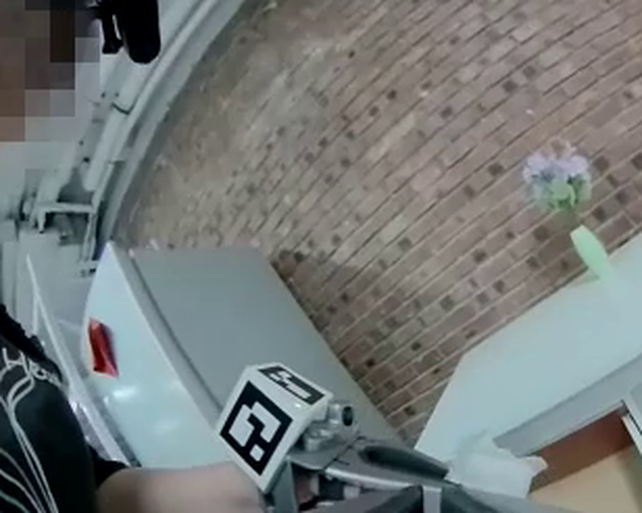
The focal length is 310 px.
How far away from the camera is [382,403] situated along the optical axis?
1156 mm

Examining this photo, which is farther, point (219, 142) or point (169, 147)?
point (169, 147)

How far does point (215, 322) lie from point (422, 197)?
0.764 meters

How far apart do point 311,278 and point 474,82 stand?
0.937 meters

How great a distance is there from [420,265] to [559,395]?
772 mm

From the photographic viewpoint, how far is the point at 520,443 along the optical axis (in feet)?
1.118

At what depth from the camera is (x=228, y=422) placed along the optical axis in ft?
0.770

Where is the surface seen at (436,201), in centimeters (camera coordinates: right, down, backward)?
(37.7, -19.7, -101.9)

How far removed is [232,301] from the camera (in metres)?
1.039

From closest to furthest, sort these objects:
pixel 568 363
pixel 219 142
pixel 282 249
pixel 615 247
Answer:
pixel 568 363 < pixel 615 247 < pixel 282 249 < pixel 219 142

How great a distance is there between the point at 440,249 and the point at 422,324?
10.98 inches

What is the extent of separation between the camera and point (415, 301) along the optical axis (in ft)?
3.511

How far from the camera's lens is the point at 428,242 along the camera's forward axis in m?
1.040

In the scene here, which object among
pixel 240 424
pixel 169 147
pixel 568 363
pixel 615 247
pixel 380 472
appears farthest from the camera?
pixel 169 147

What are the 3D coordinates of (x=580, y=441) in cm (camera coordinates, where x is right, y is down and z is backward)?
(39.9, 28.8, -32.3)

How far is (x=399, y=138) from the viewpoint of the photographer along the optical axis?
1086 mm

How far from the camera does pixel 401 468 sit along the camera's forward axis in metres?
0.225

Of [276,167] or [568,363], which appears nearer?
[568,363]

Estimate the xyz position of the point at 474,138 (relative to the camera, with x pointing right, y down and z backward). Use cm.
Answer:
(47.4, -40.9, -94.5)

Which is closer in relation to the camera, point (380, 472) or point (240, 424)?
point (380, 472)

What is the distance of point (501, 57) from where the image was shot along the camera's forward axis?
888 millimetres

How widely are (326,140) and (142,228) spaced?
4.365 feet

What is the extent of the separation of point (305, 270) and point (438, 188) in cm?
61.4
